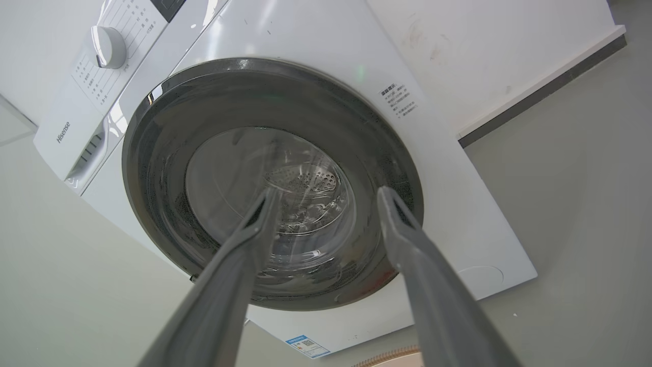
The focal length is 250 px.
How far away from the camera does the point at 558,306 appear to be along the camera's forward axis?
0.448 metres

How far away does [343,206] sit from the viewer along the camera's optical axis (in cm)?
46.0

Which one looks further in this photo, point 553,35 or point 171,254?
point 553,35

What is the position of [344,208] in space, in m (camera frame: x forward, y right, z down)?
(0.459, 0.036, 0.049)

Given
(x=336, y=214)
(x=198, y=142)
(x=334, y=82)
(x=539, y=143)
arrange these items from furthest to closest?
(x=539, y=143) → (x=336, y=214) → (x=198, y=142) → (x=334, y=82)

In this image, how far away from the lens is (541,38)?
77.6cm

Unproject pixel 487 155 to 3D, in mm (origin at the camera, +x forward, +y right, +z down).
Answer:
(866, 568, -89)

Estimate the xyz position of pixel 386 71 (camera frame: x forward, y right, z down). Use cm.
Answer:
(32.4, 8.0, -14.3)

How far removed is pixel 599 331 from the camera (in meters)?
0.383

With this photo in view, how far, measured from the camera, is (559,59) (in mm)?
800

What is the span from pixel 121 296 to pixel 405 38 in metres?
1.303

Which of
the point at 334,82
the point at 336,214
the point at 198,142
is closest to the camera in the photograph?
the point at 334,82

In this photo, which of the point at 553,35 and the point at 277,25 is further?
the point at 553,35

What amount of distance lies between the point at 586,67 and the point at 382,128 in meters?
0.984

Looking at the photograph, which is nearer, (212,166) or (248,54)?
(248,54)

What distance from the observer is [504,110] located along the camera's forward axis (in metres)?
0.897

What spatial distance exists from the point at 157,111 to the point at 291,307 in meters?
0.445

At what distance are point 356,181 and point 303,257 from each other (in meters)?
0.227

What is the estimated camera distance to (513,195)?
2.244 ft

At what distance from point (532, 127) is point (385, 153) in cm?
77.5

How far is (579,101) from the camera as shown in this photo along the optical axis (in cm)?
73.8

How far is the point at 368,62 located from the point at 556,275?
1.829 ft

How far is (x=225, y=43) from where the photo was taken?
0.332m
